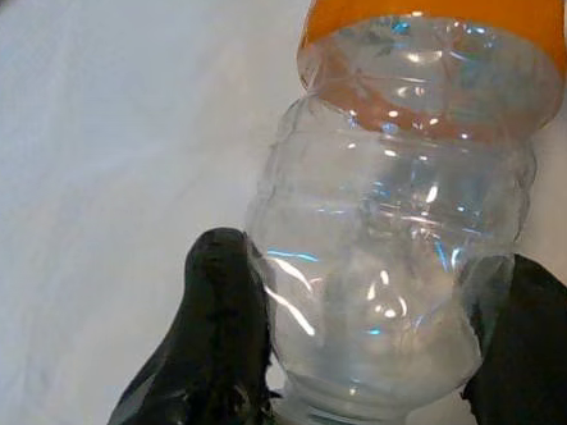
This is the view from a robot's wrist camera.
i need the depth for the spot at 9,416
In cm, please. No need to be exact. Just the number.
18
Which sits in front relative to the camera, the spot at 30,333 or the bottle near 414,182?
bottle near 414,182
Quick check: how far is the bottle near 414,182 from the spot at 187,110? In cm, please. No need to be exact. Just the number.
18
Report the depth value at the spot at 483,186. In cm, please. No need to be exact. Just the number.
8
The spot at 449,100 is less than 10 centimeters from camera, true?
yes
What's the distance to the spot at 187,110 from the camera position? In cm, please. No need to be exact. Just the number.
24
